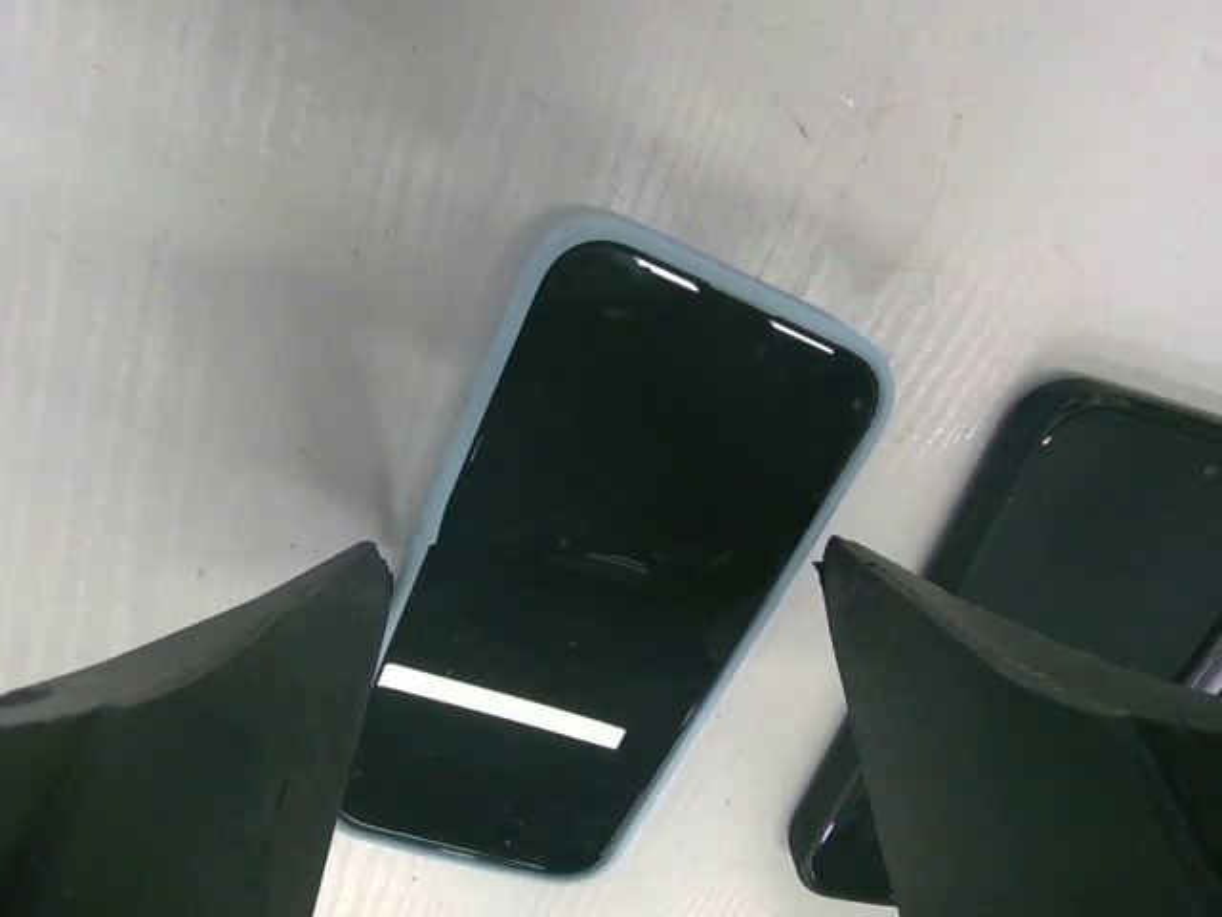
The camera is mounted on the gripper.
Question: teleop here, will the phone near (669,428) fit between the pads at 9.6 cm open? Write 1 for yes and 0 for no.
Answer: 1

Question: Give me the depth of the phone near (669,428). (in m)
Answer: 0.145

